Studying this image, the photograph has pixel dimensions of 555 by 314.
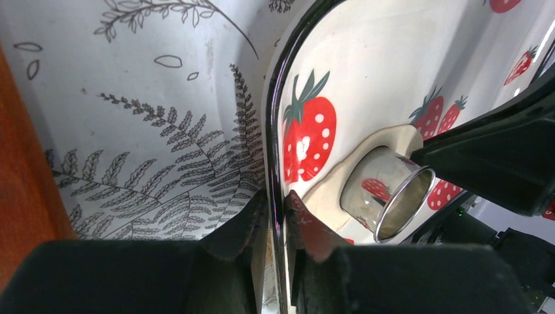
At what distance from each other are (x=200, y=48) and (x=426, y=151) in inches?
7.00

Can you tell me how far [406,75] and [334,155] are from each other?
67mm

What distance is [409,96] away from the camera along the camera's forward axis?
0.609 ft

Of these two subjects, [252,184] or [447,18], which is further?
[447,18]

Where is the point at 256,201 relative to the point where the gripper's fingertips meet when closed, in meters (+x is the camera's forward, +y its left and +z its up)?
(-0.029, 0.007, 0.001)

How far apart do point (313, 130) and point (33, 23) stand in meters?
0.11

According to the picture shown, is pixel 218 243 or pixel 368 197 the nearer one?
pixel 218 243

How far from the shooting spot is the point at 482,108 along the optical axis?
0.29 metres

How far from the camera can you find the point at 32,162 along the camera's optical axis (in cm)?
6.8

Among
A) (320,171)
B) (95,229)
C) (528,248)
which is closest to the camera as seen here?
(95,229)

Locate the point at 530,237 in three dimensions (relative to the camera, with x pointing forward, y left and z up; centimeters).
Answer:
(37.0, -33.4, -10.3)

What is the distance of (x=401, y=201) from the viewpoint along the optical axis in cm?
19.7

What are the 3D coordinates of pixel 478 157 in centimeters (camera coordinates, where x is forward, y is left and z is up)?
(19.1, -13.7, 0.1)

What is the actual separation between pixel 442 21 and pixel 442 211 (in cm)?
33.2

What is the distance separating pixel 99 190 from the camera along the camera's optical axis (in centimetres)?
9.6

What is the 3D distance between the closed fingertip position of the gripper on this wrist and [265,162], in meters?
0.03

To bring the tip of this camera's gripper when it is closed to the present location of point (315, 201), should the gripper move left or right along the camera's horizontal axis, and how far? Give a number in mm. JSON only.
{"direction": "right", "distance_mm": 24}

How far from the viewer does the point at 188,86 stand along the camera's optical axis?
3.81 inches

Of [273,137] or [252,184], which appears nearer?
[273,137]

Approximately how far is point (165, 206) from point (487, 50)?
0.27 m

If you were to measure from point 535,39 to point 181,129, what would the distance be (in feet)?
1.20

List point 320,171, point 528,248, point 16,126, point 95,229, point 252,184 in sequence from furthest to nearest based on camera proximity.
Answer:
point 528,248, point 320,171, point 252,184, point 95,229, point 16,126

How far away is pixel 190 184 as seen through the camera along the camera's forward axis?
119 mm

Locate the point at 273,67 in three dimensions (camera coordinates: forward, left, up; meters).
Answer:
(0.109, 0.002, 0.036)

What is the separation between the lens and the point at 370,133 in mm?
178

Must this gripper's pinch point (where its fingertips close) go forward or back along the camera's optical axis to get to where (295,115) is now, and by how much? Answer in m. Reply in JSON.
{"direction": "back", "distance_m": 0.019}

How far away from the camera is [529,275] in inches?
13.53
